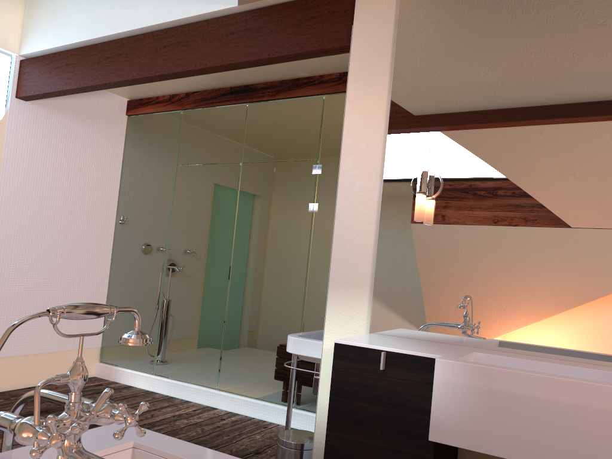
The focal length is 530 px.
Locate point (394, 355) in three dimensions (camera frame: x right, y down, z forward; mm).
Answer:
(319, 376, 1904)

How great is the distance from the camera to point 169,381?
428 cm

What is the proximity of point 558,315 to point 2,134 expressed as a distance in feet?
12.6

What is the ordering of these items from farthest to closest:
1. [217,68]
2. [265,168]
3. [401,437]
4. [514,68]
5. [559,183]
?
[265,168] > [217,68] > [514,68] > [559,183] > [401,437]

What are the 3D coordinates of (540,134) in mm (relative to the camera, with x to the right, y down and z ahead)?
(914, -454, 2064)

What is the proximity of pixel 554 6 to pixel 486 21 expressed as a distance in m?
0.26

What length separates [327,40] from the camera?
8.69ft

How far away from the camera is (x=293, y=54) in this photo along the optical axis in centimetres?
274

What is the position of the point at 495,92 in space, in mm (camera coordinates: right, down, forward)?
(776, -649, 2172)

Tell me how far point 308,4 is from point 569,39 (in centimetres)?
130

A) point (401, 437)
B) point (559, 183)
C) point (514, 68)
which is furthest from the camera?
point (514, 68)

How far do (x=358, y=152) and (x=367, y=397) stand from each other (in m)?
1.12

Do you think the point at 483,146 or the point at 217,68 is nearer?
the point at 483,146

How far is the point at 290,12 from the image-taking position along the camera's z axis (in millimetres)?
2788

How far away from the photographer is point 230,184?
4.16 m

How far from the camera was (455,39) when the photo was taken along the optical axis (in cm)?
229

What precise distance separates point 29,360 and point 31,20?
8.48ft

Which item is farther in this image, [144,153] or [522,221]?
[144,153]

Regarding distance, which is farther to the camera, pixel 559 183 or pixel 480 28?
pixel 480 28

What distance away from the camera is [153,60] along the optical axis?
325 centimetres

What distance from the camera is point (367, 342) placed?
2.01 meters

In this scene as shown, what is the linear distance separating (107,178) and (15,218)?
916 mm

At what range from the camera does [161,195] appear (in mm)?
4525
